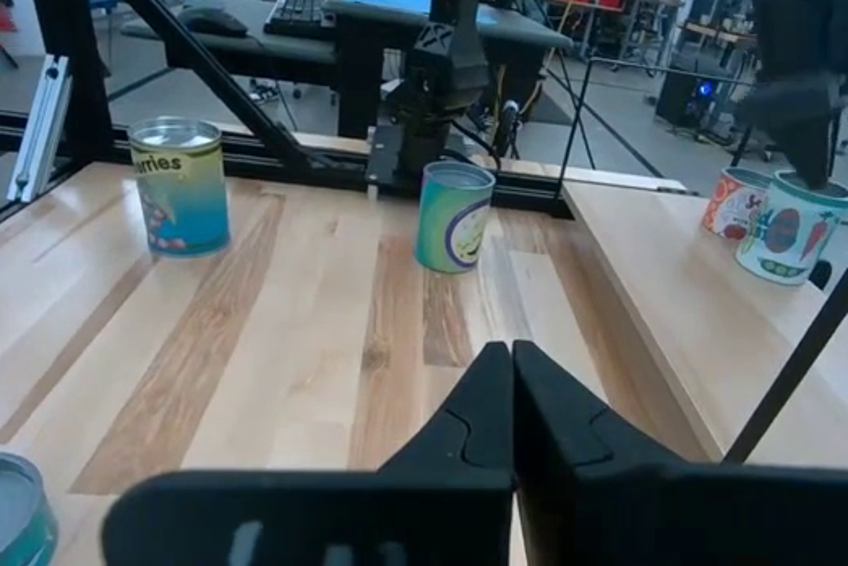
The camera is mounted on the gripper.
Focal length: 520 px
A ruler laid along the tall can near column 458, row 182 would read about 10.3 cm.
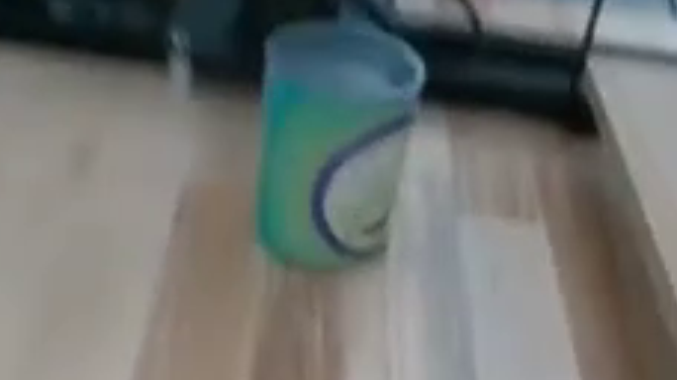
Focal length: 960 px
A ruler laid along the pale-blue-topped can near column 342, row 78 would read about 10.3 cm.
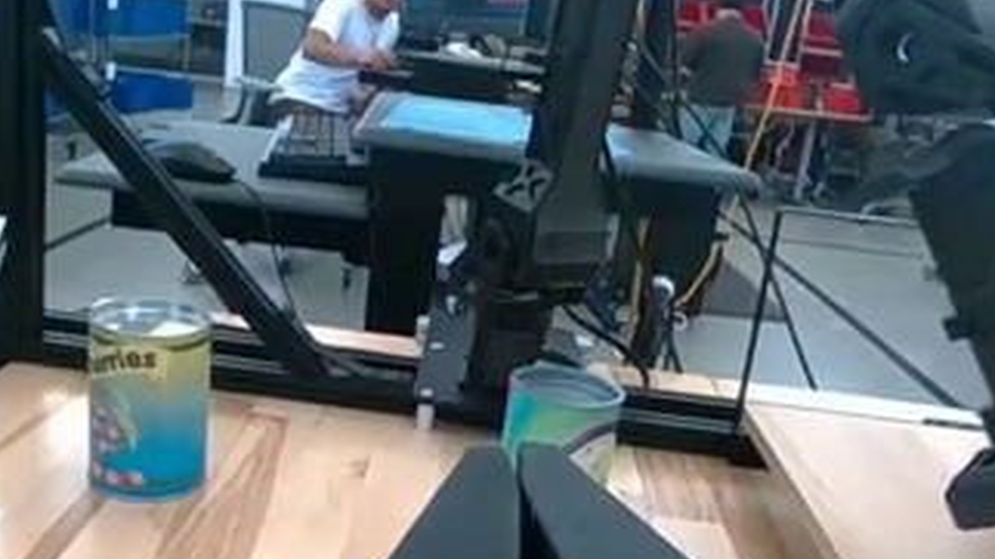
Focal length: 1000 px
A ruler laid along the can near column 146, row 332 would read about 11.3 cm.
